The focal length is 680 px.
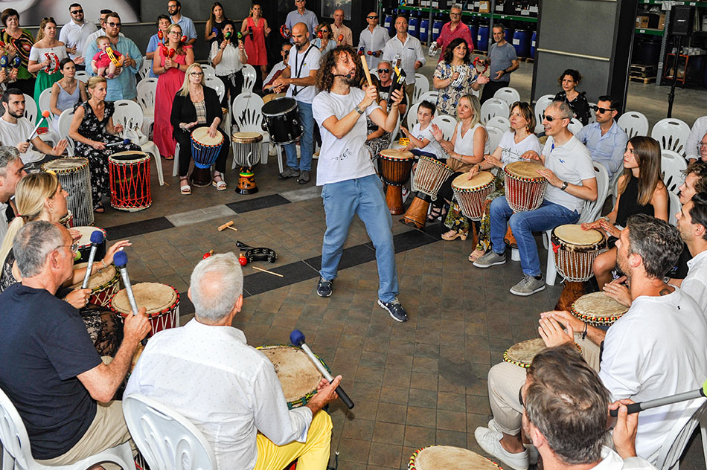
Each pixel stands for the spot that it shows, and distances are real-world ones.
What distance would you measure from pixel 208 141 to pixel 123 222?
1.25 m

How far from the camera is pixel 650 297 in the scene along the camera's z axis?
8.86ft

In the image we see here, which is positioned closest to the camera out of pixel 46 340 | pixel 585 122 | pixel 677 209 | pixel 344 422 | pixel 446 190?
pixel 46 340

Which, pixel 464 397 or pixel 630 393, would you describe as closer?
pixel 630 393

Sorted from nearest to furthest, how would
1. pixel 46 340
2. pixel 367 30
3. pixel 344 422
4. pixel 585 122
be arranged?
pixel 46 340 < pixel 344 422 < pixel 585 122 < pixel 367 30

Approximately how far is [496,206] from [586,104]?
261 centimetres

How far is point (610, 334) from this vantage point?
8.88 feet

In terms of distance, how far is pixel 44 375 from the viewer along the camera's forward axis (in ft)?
8.48

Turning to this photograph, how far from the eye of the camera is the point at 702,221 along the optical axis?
11.0ft

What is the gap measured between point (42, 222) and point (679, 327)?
2580mm

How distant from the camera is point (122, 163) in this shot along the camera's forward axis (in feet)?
21.2

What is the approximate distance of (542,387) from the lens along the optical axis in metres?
1.95

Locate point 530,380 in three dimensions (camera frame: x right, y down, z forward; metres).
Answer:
(0.52, 0.43, 2.01)

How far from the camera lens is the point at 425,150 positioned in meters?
6.47

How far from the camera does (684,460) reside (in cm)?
346

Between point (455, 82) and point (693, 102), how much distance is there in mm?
6542

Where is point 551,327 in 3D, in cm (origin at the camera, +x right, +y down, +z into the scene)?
(79, 37, 273)

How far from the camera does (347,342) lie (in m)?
4.46

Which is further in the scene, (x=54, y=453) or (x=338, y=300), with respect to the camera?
(x=338, y=300)

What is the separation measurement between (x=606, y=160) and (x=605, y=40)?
3220mm

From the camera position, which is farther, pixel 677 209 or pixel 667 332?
pixel 677 209

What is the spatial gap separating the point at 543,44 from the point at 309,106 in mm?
3854

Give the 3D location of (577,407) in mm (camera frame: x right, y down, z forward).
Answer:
(618, 475, 1893)
